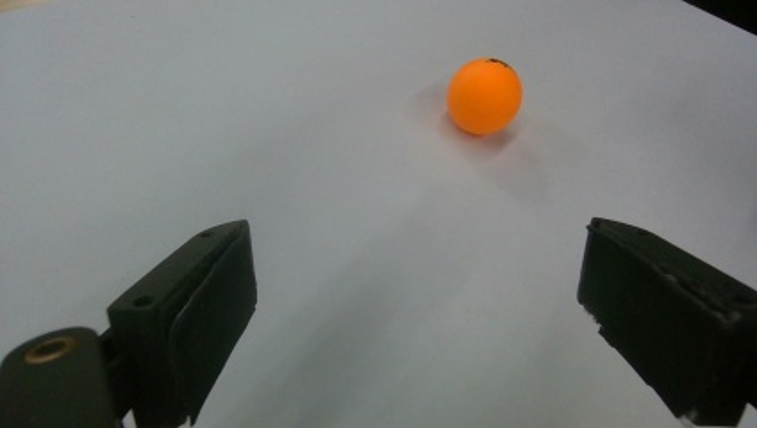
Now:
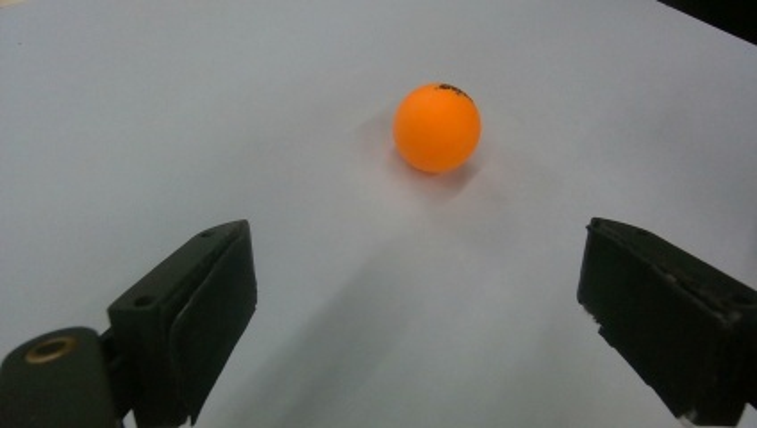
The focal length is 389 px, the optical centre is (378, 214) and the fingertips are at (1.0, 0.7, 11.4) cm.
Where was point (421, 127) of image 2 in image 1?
[473, 93]
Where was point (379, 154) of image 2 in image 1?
[431, 119]
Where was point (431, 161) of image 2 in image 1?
[478, 124]
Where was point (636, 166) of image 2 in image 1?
[654, 143]
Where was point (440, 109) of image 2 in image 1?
[489, 79]
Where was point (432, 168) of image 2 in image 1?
[479, 130]
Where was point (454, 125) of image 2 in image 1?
[500, 93]
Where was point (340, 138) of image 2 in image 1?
[398, 104]
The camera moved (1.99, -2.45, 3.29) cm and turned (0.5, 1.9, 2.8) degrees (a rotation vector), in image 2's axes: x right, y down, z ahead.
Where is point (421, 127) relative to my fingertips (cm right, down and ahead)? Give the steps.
Match in image 1: (473, 93)
Lens distortion: small
With the camera's turn undone = (473, 93) rotated by (-0.5, -1.9, -2.8) degrees = (453, 93)
Shift in y = 93 - 127 = -34 px
Pixels from centre = 93 - 214 = -121 px
Depth = (focal length * move down - pixels from centre * move ahead) / shift = (389 * (-2.45) - (-121) * 3.29) / (-34) = (-953.05 - (-398.09)) / (-34) = -554.96 / (-34) = 16.3 cm
Right of the camera = (x - centre x) * depth / focal length = (421 - 378) * 16.3 / 389 = 1.8 cm
Down from the camera = (y - centre y) * depth / focal length = (127 - 214) * 16.3 / 389 = -3.6 cm
From the fingertips = (right, down, depth) - fingertips = (1.8, -3.6, 16.3) - (1.0, 0.7, 11.4) = (0.8, -4.3, 4.9) cm
Is that point where the fingertips would close? no
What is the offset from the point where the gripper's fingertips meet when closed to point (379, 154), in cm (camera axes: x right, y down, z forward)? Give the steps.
Match in image 1: (431, 119)
Lens distortion: small
With the camera's turn undone = (431, 119) rotated by (-0.5, -1.9, -2.8) degrees = (413, 121)
Shift in x = 413 - 379 = 34 px
Pixels from centre = 413 - 378 = 35 px
Depth = (focal length * move right - pixels from centre * move ahead) / shift = (389 * 1.99 - 35 * 3.29) / 34 = (774.11 - 115.15) / 34 = 658.96 / 34 = 19.4 cm
Right of the camera = (x - centre x) * depth / focal length = (379 - 378) * 19.4 / 389 = 0.0 cm
Down from the camera = (y - centre y) * depth / focal length = (154 - 214) * 19.4 / 389 = -3.0 cm
From the fingertips = (right, down, depth) - fingertips = (0.0, -3.0, 19.4) - (1.0, 0.7, 11.4) = (-1.0, -3.7, 8.0) cm
Is that point where the fingertips would close? no
